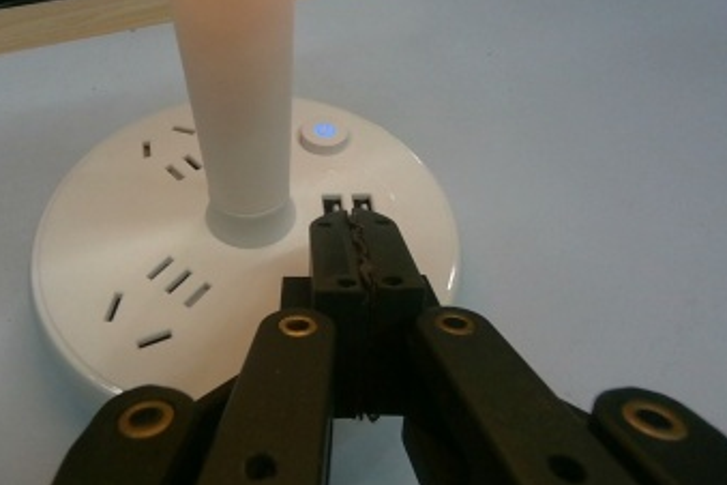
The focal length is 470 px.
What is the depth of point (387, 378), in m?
0.079
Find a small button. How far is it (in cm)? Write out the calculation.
Pixel: (322, 134)
Endpoints: (301, 136), (348, 136)
Apparent span = 348 - 301 = 47 px
Actual span ≈ 1.5 cm
Distance from the camera = focal length × actual span / apparent span = 470 × 1.5 / 47 = 15.0 cm
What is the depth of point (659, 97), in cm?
22.1
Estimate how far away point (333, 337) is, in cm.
6.9
